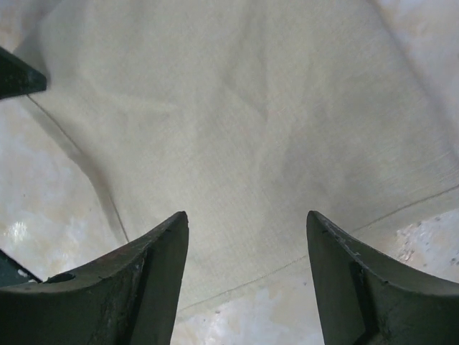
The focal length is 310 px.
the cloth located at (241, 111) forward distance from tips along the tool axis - 85 millimeters
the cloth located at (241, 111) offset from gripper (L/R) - Left 5 millimeters
